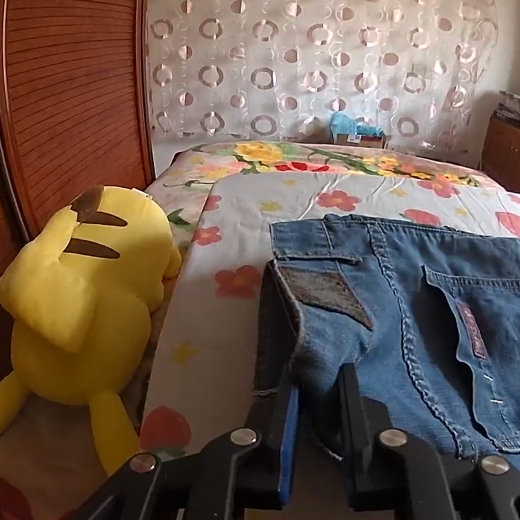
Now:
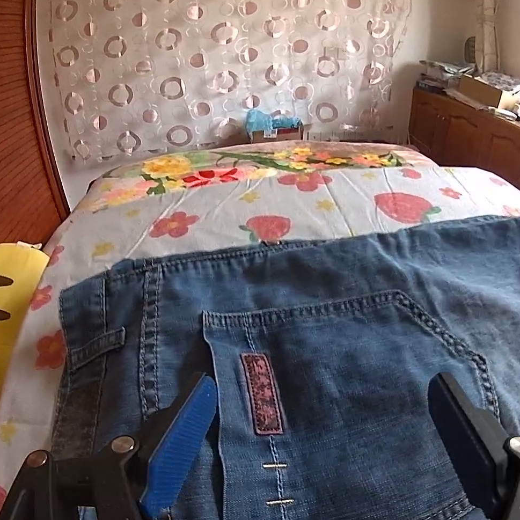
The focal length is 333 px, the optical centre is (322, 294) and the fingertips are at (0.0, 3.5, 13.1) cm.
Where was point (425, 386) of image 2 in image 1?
out of view
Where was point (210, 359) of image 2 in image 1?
[442, 298]
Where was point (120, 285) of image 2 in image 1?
[342, 227]
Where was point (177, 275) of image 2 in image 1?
[393, 233]
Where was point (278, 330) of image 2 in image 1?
[471, 291]
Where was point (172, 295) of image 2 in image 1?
[395, 246]
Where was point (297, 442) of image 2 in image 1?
[495, 366]
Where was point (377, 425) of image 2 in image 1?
out of view
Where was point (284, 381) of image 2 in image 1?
[482, 325]
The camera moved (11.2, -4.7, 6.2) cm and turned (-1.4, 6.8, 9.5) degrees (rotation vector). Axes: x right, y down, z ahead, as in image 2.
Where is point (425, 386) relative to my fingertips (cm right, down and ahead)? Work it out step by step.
In image 1: out of view, so can't triangulate
Estimated depth ≈ 17.2 cm
Right of the camera ≈ 5.7 cm
Down from the camera ≈ 5.1 cm
From the fingertips = (right, down, depth) − fingertips = (5.7, 5.1, 17.2) − (0.0, 3.5, 13.1) = (5.7, 1.6, 4.1) cm
Between the fingers? no
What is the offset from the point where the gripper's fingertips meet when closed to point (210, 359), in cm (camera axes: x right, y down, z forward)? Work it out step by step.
In image 1: (442, 298)
Lens distortion: small
With the camera's turn undone = (442, 298) rotated by (1.4, -6.8, -9.5) degrees = (398, 274)
Disparity in x = 398 − 210 = 188 px
Pixels from centre = 398 − 322 = 76 px
Depth = (focal length × move right − pixels from centre × move ahead) ÷ disparity = (333 × 11.2 − 76 × 6.2) ÷ 188 = (3729.6 − 471.2) ÷ 188 = 3258.4 ÷ 188 = 17.3 cm
Right of the camera ≈ -6.1 cm
Down from the camera ≈ 3.6 cm
From the fingertips = (right, down, depth) − fingertips = (-6.1, 3.6, 17.3) − (0.0, 3.5, 13.1) = (-6.1, 0.1, 4.2) cm
Between the fingers? no
